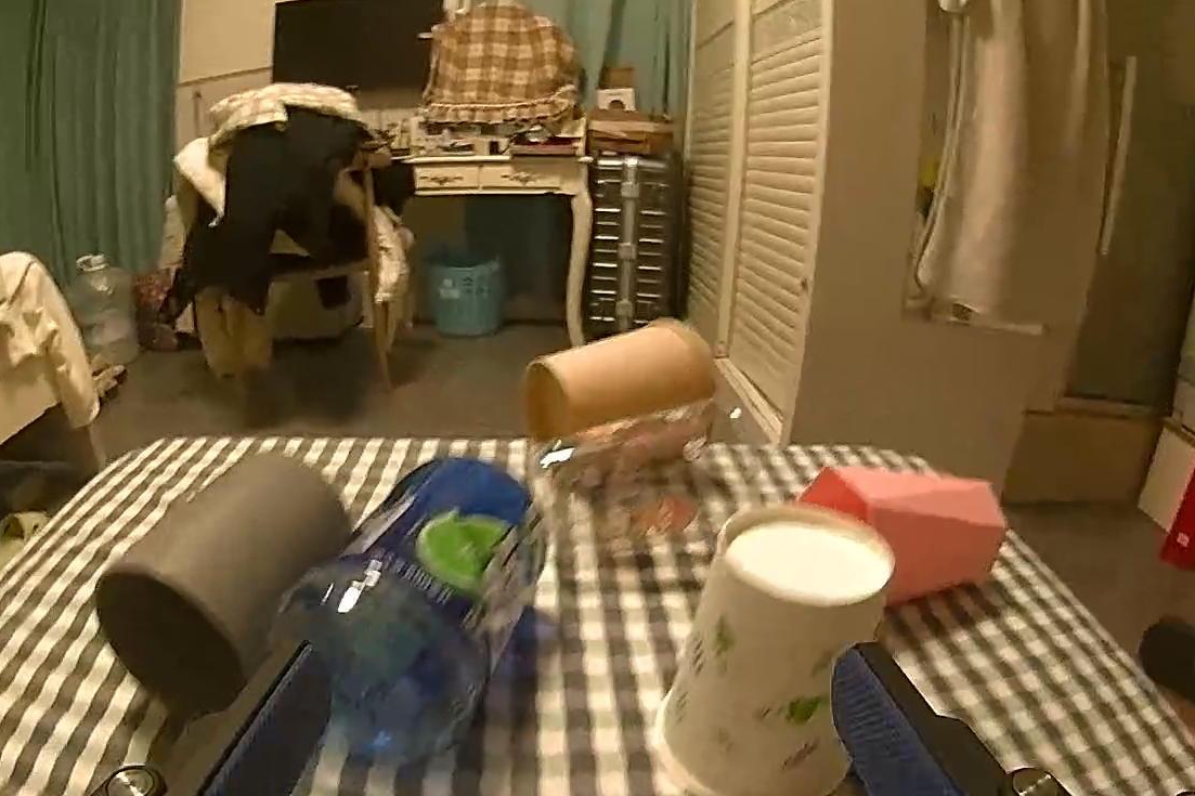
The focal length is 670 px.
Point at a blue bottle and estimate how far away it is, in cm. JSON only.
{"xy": [415, 613], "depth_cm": 18.4}
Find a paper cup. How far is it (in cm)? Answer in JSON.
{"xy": [794, 589], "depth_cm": 17.0}
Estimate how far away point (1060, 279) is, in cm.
115.2
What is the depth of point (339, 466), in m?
0.397
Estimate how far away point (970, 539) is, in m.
0.276
